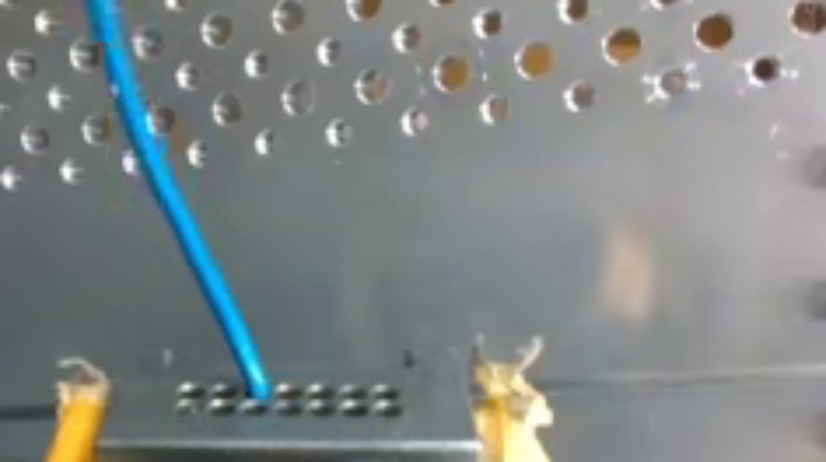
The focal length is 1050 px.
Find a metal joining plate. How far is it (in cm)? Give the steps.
Position in the image: (341, 453)
Edge pixels: (99, 457), (477, 448)
Span in pixels = √((477 − 99)² + (457 − 448)²) = 378 px
True span ≈ 4.4 cm
Depth = focal length × true span ÷ span in pixels = 1050 × 4.4 ÷ 378 = 12.2 cm
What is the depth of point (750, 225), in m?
0.253
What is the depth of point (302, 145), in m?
0.283
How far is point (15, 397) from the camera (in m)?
0.327
